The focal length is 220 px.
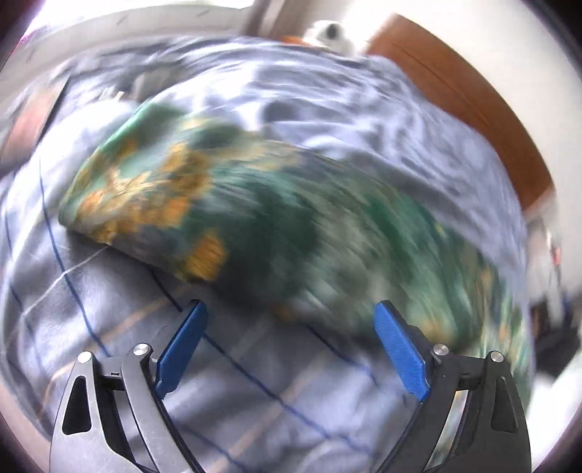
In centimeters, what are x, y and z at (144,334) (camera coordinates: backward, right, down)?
(-8.9, -7.1, 4.6)

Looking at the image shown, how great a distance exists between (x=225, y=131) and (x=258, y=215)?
82mm

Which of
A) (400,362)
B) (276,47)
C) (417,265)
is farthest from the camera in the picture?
(276,47)

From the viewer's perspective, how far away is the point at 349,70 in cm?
61.3

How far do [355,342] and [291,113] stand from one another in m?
0.256

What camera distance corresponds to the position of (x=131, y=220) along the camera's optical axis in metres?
0.091

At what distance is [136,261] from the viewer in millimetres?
104

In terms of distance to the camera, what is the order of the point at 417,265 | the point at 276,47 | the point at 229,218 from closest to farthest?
the point at 229,218
the point at 417,265
the point at 276,47

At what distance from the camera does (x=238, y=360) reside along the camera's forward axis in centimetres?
10.7

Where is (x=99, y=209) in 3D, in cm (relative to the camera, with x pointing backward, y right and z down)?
(-8.8, -10.0, -1.7)

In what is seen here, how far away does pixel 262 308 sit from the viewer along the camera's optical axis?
0.414 feet

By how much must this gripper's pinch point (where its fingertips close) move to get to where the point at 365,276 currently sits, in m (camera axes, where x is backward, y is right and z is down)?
(-0.005, 0.049, -0.013)

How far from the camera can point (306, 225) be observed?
129 mm

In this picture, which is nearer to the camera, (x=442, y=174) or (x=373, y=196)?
(x=373, y=196)

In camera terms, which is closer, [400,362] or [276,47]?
[400,362]

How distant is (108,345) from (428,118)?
4.412 ft

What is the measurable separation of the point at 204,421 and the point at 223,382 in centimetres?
2.6

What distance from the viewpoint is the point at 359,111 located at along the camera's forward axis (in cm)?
38.6

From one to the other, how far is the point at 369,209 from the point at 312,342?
0.105 meters

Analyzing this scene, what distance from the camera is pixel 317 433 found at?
9.9 centimetres

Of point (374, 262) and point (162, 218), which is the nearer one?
point (162, 218)

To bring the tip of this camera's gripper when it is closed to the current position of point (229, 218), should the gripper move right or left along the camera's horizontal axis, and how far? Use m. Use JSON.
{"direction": "left", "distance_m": 0.029}

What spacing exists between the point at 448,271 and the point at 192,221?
236 millimetres

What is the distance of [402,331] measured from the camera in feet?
0.262

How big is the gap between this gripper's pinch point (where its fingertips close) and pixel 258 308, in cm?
1.8

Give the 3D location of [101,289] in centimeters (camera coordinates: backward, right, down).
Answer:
(-8.6, -9.8, 2.5)

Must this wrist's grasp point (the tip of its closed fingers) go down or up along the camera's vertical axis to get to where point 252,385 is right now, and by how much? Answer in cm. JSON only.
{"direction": "down", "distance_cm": 4.3}
